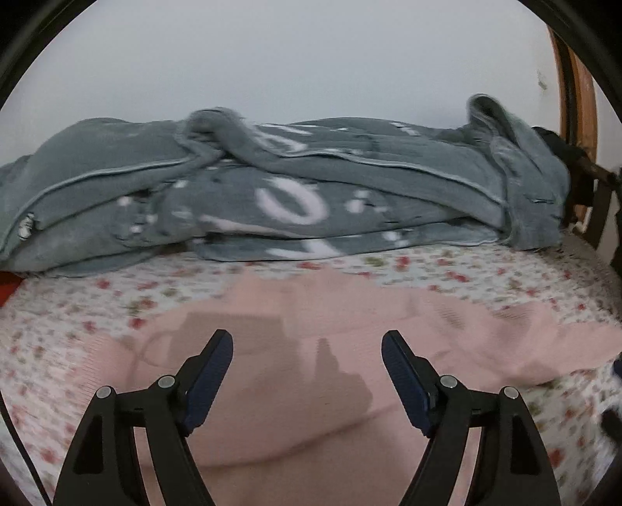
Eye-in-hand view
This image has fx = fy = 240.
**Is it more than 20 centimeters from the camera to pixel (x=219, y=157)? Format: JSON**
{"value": true}

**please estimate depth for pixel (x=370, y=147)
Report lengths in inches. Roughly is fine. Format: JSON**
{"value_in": 14}

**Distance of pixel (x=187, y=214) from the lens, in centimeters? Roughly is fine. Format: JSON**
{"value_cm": 30}

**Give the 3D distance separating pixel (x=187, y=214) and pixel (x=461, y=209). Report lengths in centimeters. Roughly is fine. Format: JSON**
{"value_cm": 44}

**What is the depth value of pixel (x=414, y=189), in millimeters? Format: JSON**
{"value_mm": 331}

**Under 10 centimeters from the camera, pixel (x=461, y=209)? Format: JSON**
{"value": false}

